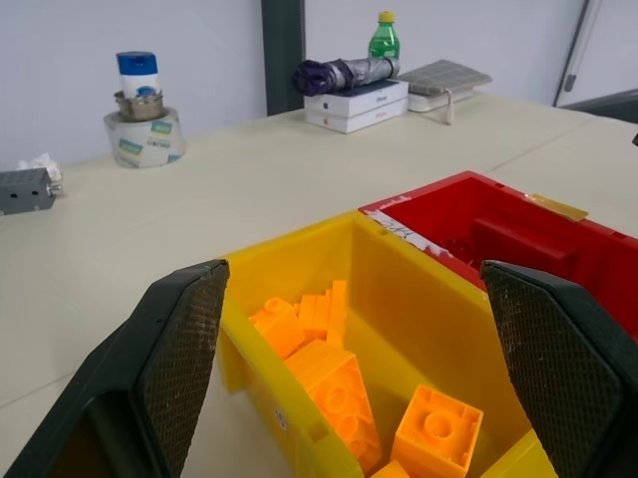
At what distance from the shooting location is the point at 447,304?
0.692 ft

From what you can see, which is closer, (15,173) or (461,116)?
(15,173)

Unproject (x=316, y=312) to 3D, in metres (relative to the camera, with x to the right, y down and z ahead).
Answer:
(-0.001, 0.043, 0.238)

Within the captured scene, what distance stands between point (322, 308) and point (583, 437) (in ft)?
0.60

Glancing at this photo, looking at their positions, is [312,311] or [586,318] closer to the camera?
[586,318]

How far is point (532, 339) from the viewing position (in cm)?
7.9

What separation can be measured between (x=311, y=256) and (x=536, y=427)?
0.608ft

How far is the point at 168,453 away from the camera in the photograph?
0.215 feet

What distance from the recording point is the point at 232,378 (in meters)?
0.23

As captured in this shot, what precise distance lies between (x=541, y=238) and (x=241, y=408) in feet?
0.75

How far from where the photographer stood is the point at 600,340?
0.06 metres

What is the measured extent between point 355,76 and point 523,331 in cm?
62.5

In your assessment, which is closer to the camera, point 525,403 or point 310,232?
point 525,403

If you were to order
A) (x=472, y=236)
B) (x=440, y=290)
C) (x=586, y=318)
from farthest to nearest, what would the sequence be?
(x=472, y=236) > (x=440, y=290) > (x=586, y=318)

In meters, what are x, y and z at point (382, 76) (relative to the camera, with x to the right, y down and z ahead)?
(0.112, -0.291, 0.691)

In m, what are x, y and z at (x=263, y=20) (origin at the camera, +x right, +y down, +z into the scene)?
(-0.119, -0.479, 0.845)

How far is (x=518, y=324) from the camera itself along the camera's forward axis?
0.277ft

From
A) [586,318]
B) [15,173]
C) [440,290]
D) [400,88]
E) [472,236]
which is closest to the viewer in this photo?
[586,318]

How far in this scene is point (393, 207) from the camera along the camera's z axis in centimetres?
28.1

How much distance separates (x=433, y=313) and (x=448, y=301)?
0.01 meters

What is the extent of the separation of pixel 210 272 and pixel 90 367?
0.03 meters

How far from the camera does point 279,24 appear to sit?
839 millimetres

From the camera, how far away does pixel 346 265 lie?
272 millimetres
